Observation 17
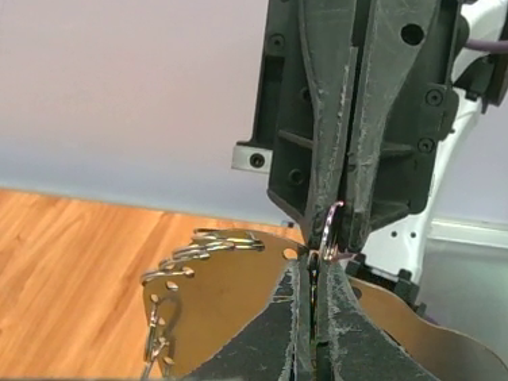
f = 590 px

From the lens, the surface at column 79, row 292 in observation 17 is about 73.6 cm away.
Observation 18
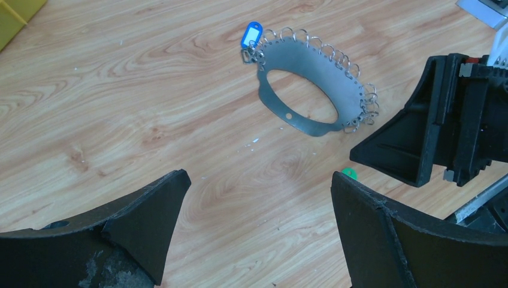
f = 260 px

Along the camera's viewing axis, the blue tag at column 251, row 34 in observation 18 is 36.2 cm out.
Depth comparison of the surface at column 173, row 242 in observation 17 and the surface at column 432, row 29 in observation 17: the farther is the surface at column 173, row 242 in observation 17.
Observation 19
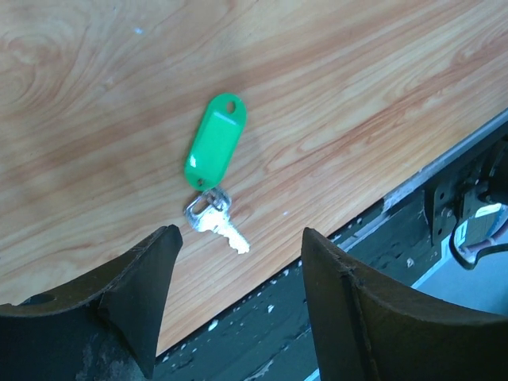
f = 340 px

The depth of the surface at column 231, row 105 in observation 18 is 33.8 cm.
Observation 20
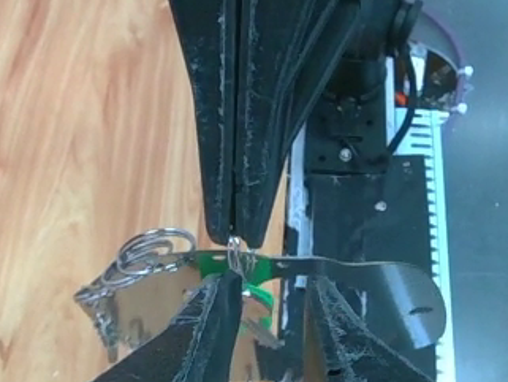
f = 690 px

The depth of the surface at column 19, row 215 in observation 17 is 86.2 cm.
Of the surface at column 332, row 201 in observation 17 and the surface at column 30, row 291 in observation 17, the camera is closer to the surface at column 332, row 201 in observation 17.
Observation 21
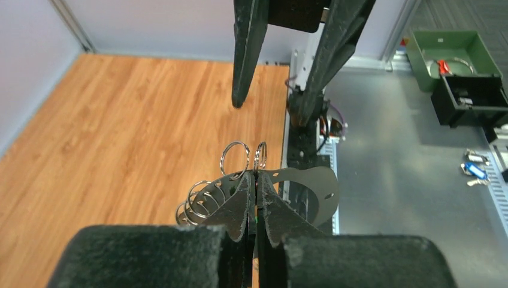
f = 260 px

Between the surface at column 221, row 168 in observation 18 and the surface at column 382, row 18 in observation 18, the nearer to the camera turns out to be the surface at column 221, row 168 in observation 18.
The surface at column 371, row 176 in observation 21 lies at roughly 59.8 cm from the camera.
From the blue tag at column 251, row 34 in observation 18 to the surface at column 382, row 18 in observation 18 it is 21.7 cm.
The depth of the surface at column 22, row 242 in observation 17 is 81.3 cm.
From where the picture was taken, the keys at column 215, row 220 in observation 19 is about 18.3 cm away.
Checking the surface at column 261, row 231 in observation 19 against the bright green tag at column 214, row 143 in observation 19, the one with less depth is the bright green tag at column 214, row 143 in observation 19.
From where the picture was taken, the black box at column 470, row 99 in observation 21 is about 70.4 cm away.
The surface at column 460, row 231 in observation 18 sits 7.2 cm from the camera.
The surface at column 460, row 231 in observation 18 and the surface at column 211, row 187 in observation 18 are 26.6 cm apart.
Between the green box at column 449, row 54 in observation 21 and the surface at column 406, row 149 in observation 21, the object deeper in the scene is the green box at column 449, row 54 in observation 21.
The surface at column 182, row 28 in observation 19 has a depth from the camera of 14.2 cm.
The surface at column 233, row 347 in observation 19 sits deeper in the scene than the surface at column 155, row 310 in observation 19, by 11.4 cm.
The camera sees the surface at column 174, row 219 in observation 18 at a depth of 13.5 cm.
